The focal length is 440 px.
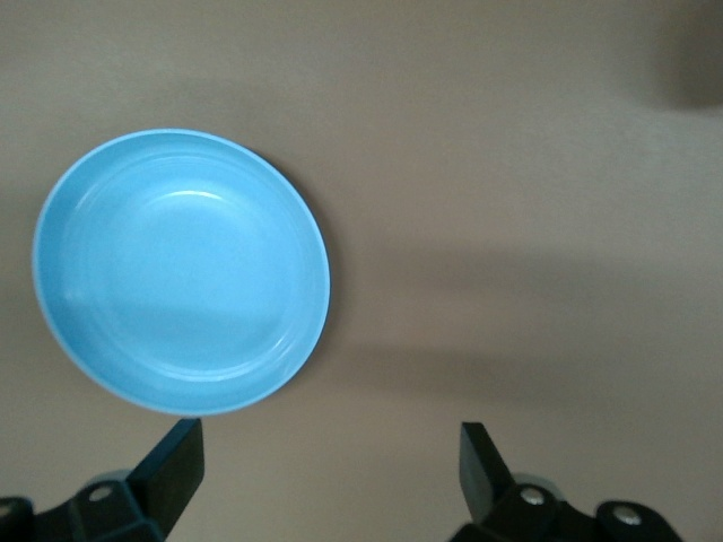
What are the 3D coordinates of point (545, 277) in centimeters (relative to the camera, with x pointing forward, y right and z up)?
(31.9, 13.2, -0.3)

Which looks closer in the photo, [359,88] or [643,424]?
[359,88]

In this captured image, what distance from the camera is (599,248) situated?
0.32 meters

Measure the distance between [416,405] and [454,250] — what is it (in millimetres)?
126

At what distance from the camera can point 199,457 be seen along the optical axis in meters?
0.15

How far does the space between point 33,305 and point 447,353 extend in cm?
31.3

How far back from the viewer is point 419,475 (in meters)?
0.35

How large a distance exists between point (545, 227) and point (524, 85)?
98 millimetres

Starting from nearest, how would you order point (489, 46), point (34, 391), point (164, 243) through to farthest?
point (489, 46) → point (164, 243) → point (34, 391)

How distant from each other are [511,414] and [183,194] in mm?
295

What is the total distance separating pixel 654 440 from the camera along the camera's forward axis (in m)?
0.35

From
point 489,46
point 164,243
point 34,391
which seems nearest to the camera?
point 489,46

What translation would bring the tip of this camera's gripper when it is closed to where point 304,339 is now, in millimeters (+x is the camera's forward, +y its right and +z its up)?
(148, -32, 12)

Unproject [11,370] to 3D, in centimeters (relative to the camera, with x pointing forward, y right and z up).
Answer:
(33.4, -27.2, -7.6)

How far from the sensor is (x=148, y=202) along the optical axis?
0.30 metres

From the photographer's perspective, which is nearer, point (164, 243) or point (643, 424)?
point (164, 243)

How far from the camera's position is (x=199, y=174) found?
0.29 meters

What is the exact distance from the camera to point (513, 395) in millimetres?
340

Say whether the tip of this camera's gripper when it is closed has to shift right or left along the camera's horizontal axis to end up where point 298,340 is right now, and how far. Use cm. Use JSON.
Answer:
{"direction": "left", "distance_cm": 3.6}

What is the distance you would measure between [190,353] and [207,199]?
0.12m

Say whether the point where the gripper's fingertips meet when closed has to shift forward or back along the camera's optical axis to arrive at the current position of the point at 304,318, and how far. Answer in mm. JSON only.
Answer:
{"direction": "forward", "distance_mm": 148}

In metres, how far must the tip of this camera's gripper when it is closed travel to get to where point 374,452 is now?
0.20

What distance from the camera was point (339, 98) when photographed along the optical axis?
29.2 centimetres

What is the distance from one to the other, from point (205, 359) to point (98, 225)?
12.0 cm

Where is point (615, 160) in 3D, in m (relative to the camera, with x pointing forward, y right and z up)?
(0.302, 0.174, 0.078)

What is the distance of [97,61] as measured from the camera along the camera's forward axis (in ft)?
0.94
